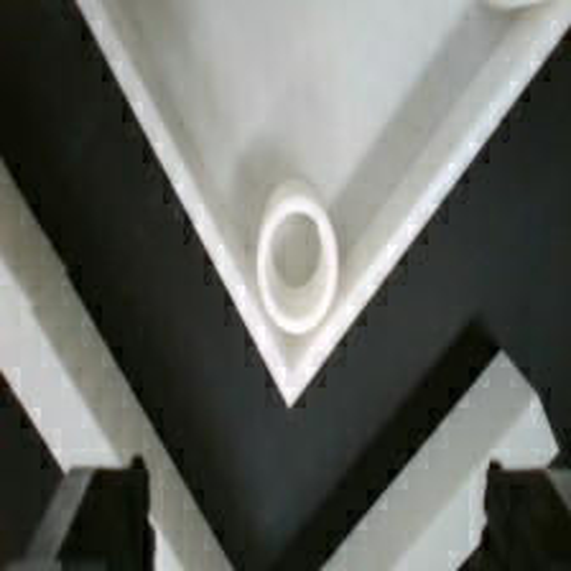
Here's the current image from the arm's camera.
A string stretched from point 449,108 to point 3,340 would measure 0.197m.
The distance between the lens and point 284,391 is 0.168m.
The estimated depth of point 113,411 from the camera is 0.180m.
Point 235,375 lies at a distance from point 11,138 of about 0.115m.
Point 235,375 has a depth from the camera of 0.198m.
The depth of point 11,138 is 0.175m.
